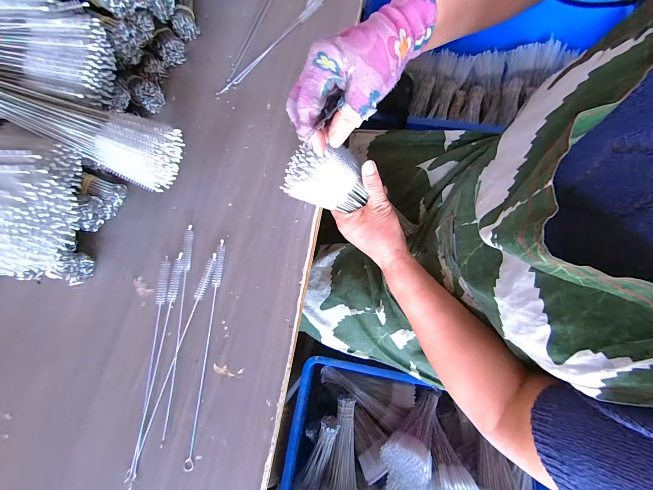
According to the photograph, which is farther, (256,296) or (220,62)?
(220,62)

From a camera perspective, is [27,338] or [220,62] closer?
[27,338]

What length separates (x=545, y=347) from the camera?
0.193m

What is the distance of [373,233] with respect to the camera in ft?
1.035

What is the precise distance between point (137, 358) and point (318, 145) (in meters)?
0.304

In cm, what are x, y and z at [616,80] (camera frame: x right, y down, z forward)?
(18.1, -10.3, 17.4)

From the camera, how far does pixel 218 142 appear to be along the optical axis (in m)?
0.383

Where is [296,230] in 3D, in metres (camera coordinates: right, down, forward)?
(-0.037, -0.018, 0.341)

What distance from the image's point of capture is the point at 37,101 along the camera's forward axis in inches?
10.48

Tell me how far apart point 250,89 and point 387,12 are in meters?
0.241

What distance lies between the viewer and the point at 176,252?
0.337 meters

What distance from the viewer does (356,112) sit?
248 mm

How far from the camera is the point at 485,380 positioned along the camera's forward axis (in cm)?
25.9

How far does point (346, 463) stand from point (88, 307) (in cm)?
63.2

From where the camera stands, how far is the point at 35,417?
296mm

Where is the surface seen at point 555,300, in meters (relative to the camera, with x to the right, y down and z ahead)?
(0.152, 0.036, 0.184)

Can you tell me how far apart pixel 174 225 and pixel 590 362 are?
40.4 cm

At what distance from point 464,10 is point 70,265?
479 mm

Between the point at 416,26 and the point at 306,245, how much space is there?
0.769ft

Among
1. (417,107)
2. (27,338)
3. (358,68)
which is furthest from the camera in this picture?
(417,107)

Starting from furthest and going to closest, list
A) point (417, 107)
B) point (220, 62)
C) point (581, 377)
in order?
point (417, 107) > point (220, 62) > point (581, 377)

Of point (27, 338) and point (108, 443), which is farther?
point (27, 338)

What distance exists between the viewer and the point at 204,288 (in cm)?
32.3
